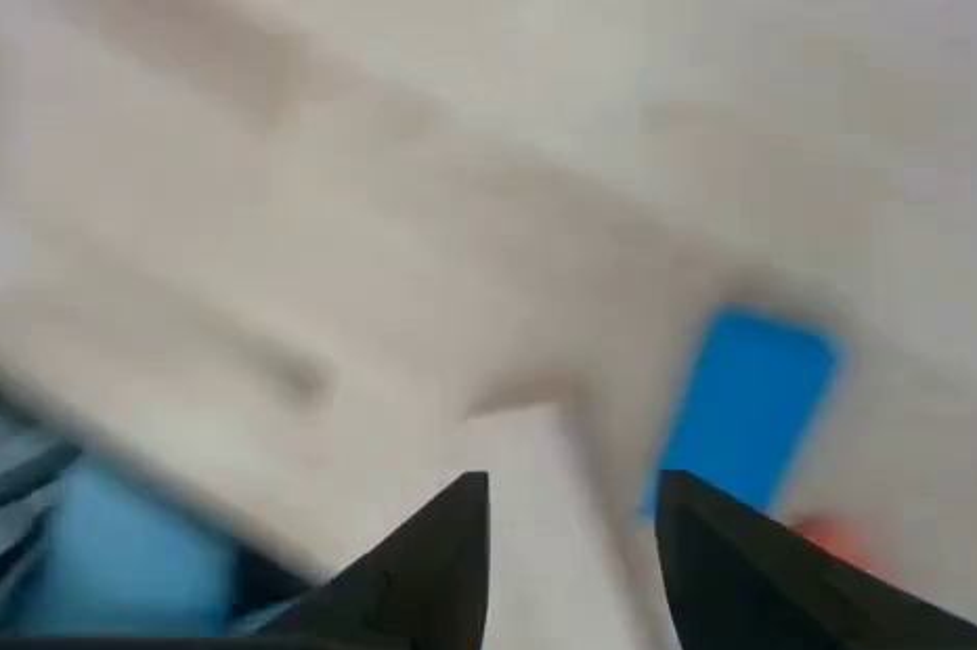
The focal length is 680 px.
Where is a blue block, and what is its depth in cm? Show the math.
Location: (747, 409)
Edges: (688, 378), (808, 429)
Apparent size = √((808 - 688)² + (429 - 378)²) = 130 px
Real size ≈ 2.9 cm
Distance = focal length · real size / apparent size = 680 · 2.9 / 130 = 15.2 cm
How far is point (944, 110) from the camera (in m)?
0.131
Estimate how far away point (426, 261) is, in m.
0.189
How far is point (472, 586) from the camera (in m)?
0.084
